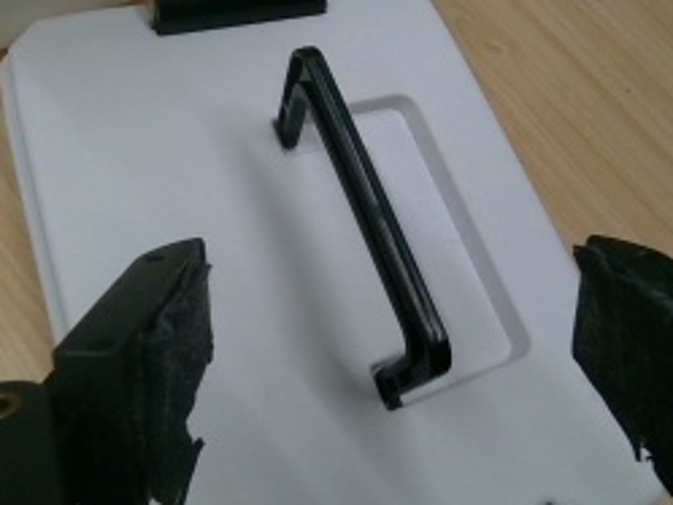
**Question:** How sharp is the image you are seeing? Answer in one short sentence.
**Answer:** The image is a little soft and grainy.

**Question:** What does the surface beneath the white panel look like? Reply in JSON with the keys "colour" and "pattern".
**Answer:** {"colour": "light brown", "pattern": "wood grain"}

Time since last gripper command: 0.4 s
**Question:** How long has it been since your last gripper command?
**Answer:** 0.4 seconds

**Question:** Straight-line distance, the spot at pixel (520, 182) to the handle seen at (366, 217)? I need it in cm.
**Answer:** Close to 9.7 centimeters.

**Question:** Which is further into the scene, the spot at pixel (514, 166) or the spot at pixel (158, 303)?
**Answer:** The spot at pixel (514, 166) lies farther out.

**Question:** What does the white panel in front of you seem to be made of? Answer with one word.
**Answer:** Plastic

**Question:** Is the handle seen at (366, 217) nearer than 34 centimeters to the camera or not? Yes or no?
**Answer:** Yes

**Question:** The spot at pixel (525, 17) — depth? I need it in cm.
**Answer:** The spot at pixel (525, 17) sits about 30.8 centimeters away.

